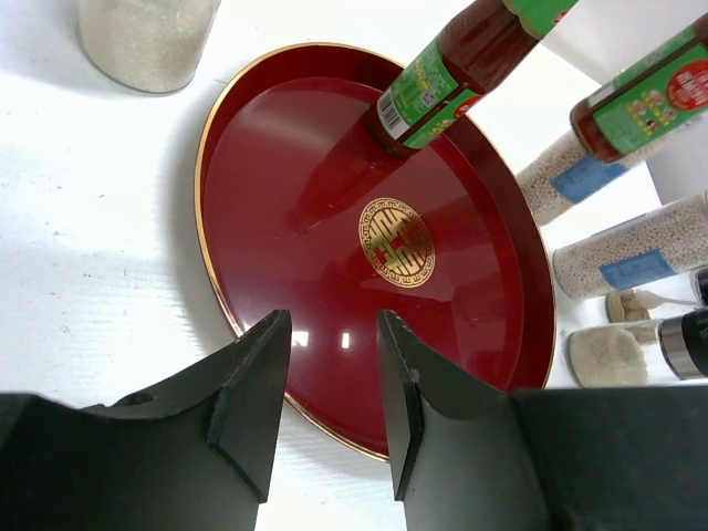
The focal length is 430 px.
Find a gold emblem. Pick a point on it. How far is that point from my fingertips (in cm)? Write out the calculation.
Where the fingertips would meet: at (332, 319), depth ≈ 14.9 cm
Gold emblem: at (394, 235), depth ≈ 31.6 cm
Forward = object depth − fingertip depth = 31.6 − 14.9 = 16.7 cm
Right of the fingertips ≈ 4.0 cm
Down from the fingertips ≈ -4.3 cm
Distance = √(forward² + right² + down²) = √(16.7² + 4.0² + (-4.3)²) = 17.7 cm
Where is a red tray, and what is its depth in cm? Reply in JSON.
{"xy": [333, 231], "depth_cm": 28.6}
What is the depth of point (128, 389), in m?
0.195
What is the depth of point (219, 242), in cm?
23.9
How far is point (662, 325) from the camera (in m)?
0.346
